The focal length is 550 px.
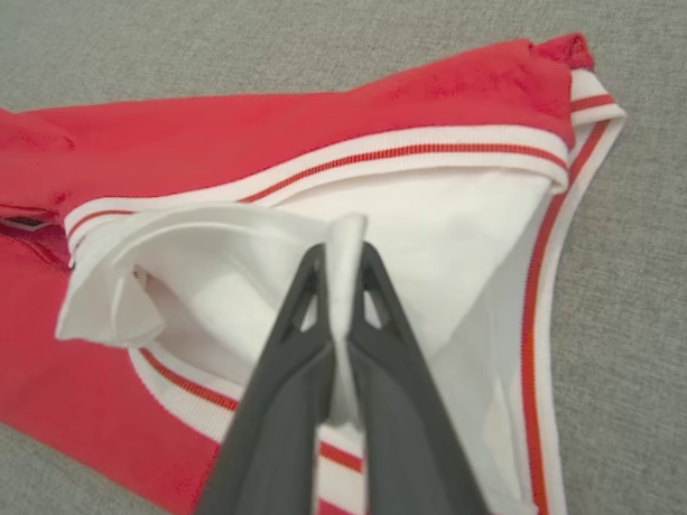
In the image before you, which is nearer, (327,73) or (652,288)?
(652,288)

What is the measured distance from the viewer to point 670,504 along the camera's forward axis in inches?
5.37

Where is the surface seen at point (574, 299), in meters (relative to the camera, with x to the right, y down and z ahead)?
(0.065, 0.012, 0.160)

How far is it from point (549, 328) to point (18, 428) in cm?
19.5

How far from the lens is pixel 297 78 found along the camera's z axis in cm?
23.7

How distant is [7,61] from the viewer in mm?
338

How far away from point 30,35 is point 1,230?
6.84 inches

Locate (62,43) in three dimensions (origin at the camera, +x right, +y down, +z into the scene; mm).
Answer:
(-175, -134, 326)

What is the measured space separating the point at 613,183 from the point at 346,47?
125 millimetres

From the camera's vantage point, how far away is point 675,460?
13.9cm

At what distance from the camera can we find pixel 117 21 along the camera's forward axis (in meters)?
0.32

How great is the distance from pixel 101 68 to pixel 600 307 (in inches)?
10.87

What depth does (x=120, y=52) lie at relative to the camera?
298mm

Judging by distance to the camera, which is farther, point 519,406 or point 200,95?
point 200,95

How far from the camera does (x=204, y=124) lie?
0.24 m

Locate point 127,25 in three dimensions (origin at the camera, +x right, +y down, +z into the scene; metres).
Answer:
(-0.127, -0.137, 0.309)

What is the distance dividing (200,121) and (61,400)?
0.13m

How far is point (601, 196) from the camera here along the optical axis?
0.17m

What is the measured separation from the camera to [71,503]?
0.19 meters

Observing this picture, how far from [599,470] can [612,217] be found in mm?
71

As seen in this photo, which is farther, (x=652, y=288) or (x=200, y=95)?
(x=200, y=95)
